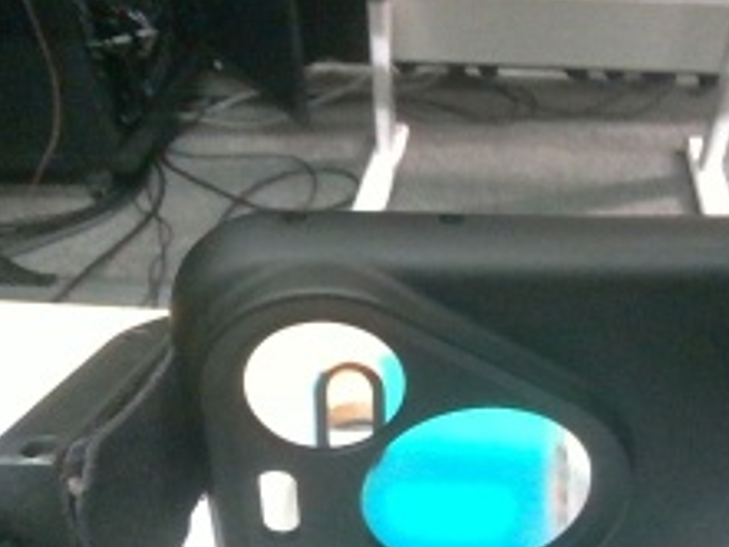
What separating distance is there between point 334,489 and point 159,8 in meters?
1.963

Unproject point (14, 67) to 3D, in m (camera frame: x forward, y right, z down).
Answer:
(1.340, -0.615, -0.363)

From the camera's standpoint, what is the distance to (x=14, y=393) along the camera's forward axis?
1.300 ft

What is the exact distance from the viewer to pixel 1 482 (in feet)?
0.215

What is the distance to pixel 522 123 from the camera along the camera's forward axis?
186.6 centimetres

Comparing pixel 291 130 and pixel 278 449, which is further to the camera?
pixel 291 130

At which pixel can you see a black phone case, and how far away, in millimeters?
(499, 466), 82 millimeters

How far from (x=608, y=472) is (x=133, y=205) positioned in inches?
66.55

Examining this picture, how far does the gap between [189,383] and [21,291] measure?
1.528m

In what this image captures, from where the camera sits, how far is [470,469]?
8.3 cm

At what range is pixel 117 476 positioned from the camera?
7.2 cm

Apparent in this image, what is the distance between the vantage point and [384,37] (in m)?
1.552

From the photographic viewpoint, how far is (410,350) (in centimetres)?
7.6

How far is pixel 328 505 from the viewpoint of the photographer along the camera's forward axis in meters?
0.085

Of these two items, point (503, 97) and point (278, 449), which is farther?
point (503, 97)

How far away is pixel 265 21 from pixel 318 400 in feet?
5.428

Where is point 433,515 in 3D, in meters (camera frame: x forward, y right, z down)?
(0.085, 0.009, 0.030)

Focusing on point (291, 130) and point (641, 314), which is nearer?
point (641, 314)
